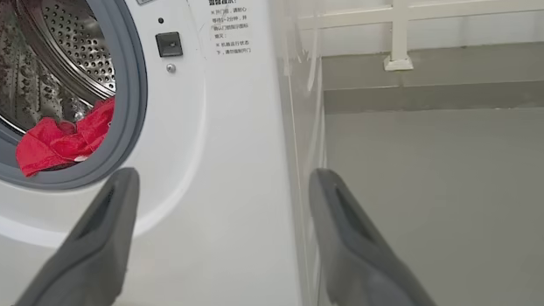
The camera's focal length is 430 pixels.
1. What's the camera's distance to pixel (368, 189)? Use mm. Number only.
887
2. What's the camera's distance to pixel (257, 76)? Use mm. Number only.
339
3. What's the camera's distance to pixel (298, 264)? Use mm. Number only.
448
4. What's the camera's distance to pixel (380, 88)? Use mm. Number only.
1090
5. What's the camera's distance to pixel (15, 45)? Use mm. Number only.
641
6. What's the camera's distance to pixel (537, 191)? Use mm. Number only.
840
